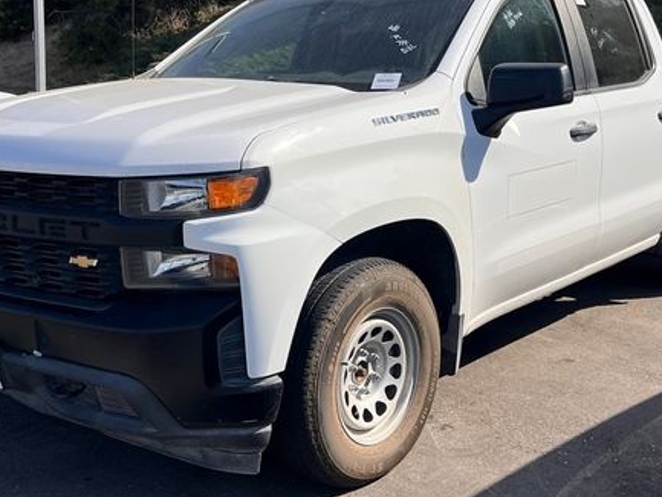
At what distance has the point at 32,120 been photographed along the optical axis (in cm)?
365

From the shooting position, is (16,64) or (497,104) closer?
(497,104)

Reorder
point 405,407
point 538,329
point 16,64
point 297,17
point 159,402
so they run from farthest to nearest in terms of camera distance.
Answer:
point 16,64
point 538,329
point 297,17
point 405,407
point 159,402

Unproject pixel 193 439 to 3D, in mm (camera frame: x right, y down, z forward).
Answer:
(-452, 627, 3275)

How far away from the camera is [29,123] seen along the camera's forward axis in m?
3.60

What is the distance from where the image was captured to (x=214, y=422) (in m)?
3.27

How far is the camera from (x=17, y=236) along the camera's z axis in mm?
3403

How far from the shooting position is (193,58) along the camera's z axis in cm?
490

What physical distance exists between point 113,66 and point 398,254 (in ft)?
45.7

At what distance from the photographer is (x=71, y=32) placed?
17279 millimetres

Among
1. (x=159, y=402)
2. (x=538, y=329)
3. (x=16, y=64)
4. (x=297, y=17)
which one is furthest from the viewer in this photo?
(x=16, y=64)

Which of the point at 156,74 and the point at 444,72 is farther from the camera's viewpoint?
the point at 156,74

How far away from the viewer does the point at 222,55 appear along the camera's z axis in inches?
188

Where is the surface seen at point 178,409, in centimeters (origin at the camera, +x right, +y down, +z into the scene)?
(-50, 52, 323)

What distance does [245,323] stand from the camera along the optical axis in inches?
125

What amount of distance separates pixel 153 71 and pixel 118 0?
12.6m

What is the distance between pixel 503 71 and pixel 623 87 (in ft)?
4.94

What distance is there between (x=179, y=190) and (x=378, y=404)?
1.25 metres

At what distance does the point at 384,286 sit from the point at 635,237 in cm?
228

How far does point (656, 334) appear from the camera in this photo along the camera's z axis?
18.4ft

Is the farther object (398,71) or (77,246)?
(398,71)

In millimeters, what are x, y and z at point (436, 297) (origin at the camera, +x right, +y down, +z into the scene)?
(441, 204, 4163)

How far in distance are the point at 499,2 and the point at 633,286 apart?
2.85m
